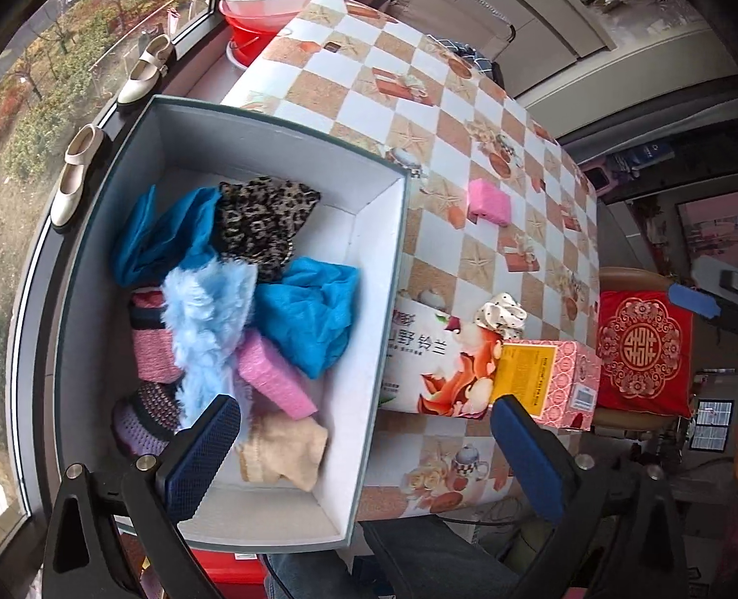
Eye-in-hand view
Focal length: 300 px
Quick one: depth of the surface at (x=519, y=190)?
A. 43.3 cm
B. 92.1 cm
A

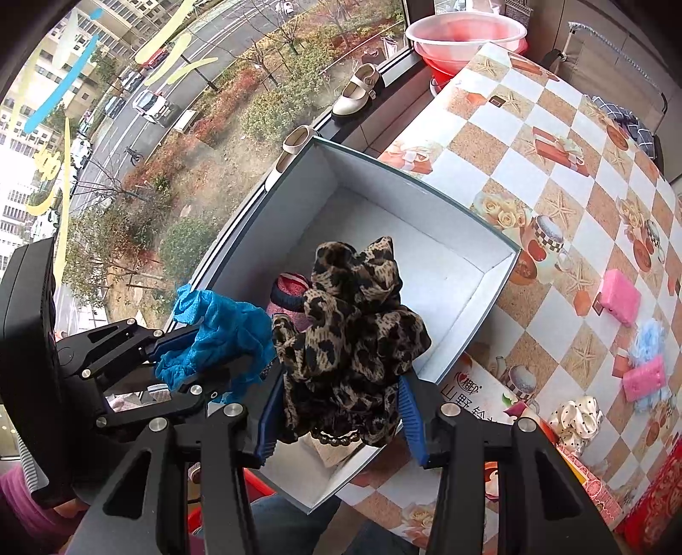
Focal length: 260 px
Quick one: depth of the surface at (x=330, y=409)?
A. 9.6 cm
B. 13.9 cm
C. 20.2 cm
A

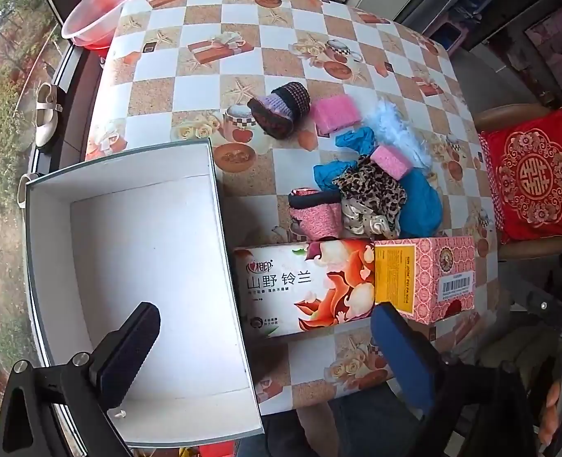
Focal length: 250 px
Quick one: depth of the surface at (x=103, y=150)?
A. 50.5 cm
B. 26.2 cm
B

